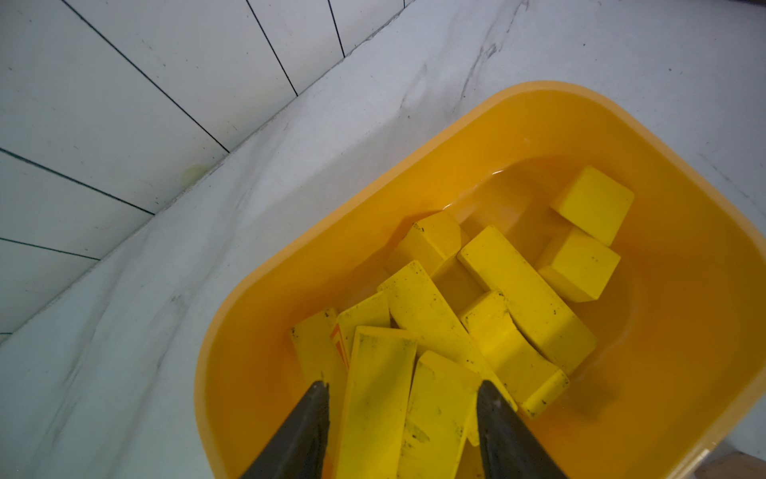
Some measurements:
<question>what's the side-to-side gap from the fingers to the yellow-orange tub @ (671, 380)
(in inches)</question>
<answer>5.2 right</answer>
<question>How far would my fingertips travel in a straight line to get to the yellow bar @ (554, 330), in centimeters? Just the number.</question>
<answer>11.2</answer>
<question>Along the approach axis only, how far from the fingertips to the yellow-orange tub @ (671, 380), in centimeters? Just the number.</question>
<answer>2.4</answer>
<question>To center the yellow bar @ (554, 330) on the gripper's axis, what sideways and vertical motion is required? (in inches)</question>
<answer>3.7 right / 1.1 down</answer>
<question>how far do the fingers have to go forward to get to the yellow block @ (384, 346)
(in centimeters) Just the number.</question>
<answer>3.3</answer>
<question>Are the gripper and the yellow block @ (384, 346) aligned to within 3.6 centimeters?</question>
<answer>Yes</answer>
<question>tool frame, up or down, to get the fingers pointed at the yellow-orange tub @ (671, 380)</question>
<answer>down</answer>
